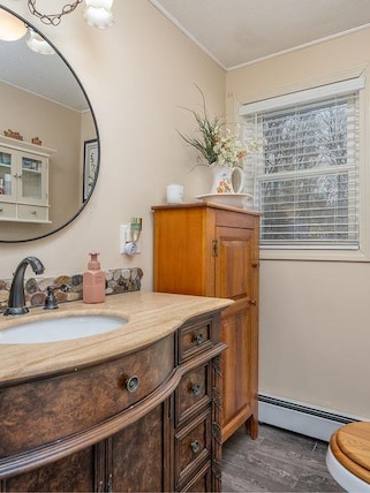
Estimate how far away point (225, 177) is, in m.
2.02
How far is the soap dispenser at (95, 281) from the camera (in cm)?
134.8
